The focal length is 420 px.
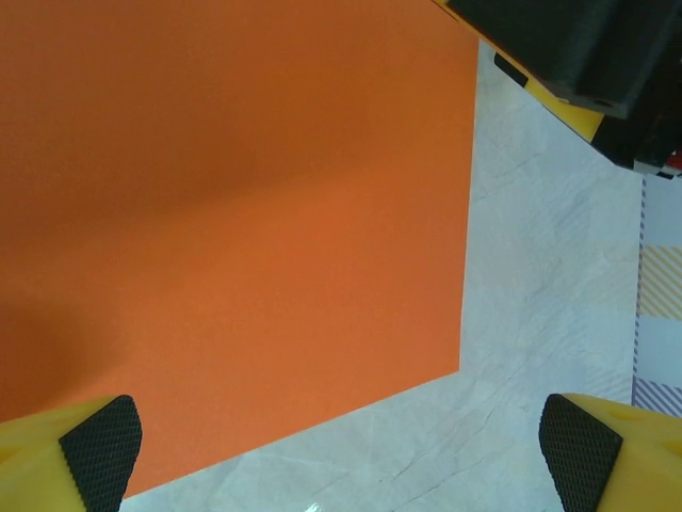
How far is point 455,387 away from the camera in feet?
0.716

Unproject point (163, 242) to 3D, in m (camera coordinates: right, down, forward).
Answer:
(-0.046, -0.004, 0.112)

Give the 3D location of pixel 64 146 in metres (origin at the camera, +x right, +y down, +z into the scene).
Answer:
(-0.062, -0.025, 0.095)

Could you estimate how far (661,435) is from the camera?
6.9cm

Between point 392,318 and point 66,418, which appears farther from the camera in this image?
point 392,318

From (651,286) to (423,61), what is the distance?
491 millimetres

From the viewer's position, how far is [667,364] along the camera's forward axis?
50.9cm

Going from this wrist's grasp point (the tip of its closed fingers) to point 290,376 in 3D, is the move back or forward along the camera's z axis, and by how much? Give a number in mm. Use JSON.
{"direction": "forward", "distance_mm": 52}

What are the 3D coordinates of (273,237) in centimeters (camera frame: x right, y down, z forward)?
(-2.0, -0.6, 13.4)

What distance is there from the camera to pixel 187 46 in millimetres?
110

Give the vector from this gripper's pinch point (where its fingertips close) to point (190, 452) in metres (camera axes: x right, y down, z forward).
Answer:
(-0.044, 0.023, 0.031)

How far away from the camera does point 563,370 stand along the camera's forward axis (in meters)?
0.321

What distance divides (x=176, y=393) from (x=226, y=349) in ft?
0.061

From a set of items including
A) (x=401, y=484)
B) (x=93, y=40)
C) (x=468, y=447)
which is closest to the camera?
(x=93, y=40)

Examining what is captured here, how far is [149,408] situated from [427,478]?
0.506ft

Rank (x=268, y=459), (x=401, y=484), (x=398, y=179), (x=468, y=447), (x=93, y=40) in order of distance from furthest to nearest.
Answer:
1. (x=468, y=447)
2. (x=401, y=484)
3. (x=398, y=179)
4. (x=268, y=459)
5. (x=93, y=40)

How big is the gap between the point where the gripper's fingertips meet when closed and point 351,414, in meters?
0.080

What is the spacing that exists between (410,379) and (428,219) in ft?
0.241

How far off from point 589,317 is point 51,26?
15.48 inches

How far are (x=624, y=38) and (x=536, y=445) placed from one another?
11.66 inches

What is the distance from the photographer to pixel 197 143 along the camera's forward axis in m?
0.115

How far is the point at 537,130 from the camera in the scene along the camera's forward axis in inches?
9.88

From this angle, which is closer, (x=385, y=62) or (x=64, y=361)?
(x=64, y=361)

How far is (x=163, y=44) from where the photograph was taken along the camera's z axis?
10.6cm

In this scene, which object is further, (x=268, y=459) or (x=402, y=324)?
(x=402, y=324)

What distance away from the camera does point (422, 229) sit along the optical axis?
18.5 centimetres

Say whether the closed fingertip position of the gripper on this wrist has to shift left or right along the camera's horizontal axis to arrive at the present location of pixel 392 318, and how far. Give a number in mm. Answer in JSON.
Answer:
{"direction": "right", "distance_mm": 24}
